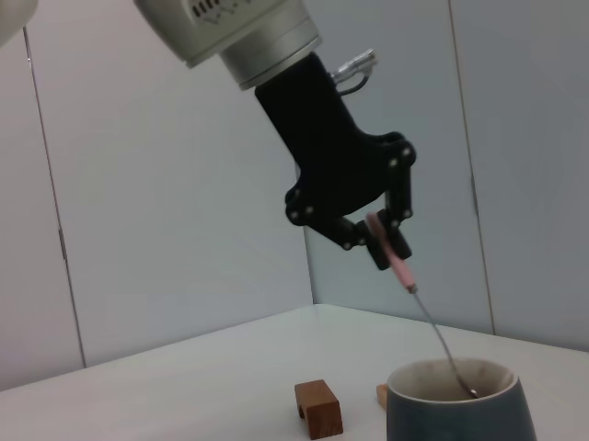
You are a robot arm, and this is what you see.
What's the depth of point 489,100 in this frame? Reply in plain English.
Seen from the camera, point 489,100 lies at a depth of 67.0cm.

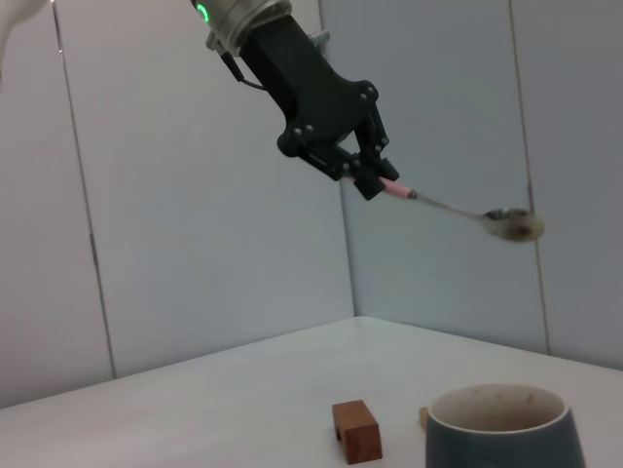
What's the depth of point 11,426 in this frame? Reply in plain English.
Seen from the camera, point 11,426 lies at a depth of 68.0cm.

